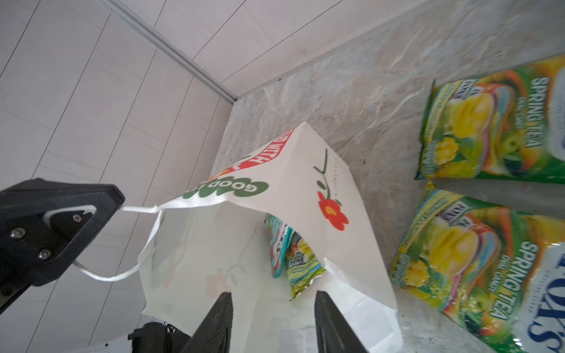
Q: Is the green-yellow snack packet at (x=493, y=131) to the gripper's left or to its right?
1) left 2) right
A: 2
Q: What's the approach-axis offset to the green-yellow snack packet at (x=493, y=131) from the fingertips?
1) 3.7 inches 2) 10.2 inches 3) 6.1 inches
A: 3
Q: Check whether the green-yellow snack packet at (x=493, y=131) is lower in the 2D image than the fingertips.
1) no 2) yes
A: 1
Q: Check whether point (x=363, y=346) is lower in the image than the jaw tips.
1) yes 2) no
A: 1
